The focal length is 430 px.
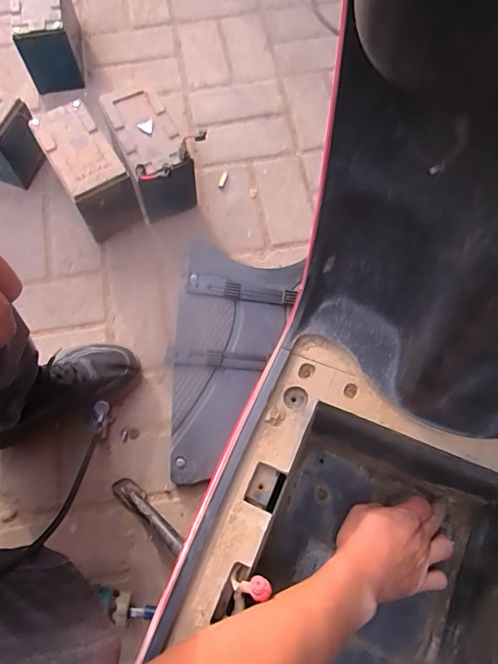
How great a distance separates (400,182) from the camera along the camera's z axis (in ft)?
1.057

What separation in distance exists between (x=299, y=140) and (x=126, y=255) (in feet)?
1.338

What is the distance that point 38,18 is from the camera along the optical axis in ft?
2.552

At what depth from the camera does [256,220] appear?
818mm

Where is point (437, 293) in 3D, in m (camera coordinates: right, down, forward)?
(0.134, -0.027, 0.319)

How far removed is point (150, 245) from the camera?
0.793m

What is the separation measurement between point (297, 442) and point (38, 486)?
45.8 centimetres

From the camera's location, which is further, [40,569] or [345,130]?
[40,569]

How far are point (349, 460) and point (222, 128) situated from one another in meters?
0.685

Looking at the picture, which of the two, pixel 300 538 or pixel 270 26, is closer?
pixel 300 538

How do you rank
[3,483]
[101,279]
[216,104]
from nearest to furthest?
1. [3,483]
2. [101,279]
3. [216,104]

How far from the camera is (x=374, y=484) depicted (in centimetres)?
51.7

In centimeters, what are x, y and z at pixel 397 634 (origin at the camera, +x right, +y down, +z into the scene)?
(15.5, 32.1, 44.9)

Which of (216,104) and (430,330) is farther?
(216,104)

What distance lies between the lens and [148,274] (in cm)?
76.4

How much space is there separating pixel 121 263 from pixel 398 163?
1.874 ft

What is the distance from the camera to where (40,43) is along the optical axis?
2.638 feet

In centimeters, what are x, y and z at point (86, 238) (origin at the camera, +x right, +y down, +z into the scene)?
(-30.3, -17.0, 77.4)

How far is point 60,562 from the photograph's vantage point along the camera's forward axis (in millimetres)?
407

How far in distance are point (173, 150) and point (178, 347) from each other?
0.320m

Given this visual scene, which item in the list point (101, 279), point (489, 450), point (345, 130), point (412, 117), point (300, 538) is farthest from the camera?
point (101, 279)

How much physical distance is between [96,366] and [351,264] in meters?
0.409

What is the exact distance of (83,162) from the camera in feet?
2.257
